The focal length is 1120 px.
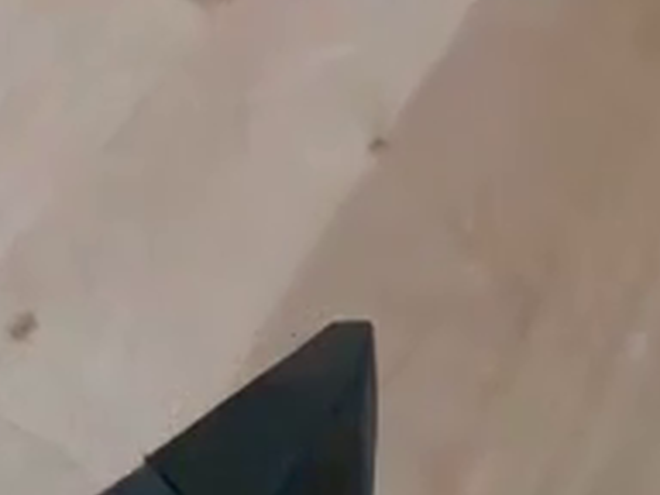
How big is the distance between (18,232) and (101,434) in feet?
0.137

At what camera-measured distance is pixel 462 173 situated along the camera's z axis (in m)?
0.248

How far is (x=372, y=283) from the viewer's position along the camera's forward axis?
0.231 metres

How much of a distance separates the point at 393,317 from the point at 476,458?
0.033 meters

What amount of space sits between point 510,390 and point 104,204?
0.089m

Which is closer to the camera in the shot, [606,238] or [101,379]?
[101,379]

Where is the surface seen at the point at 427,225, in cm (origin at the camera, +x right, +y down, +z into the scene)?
(2.2, -0.5, 24.0)

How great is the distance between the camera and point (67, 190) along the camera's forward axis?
0.726 feet

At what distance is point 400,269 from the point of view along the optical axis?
0.234 m

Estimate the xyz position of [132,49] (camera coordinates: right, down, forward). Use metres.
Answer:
(-0.041, -0.042, 0.239)

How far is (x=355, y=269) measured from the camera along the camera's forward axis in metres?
0.231

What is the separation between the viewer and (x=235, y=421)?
84 millimetres

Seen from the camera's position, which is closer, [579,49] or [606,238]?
[606,238]

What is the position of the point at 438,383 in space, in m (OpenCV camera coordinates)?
(0.022, 0.027, 0.225)

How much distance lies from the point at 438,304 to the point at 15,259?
0.274ft

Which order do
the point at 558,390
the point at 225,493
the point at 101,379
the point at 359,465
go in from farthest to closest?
the point at 558,390 → the point at 101,379 → the point at 359,465 → the point at 225,493

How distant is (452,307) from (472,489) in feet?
0.125

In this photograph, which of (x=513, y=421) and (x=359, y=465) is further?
(x=513, y=421)

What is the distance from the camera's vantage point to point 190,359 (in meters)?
0.214

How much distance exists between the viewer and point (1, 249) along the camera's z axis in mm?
213

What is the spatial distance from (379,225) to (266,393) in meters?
0.149

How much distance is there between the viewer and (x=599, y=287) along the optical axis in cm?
24.6

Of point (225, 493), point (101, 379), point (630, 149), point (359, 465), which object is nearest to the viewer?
point (225, 493)
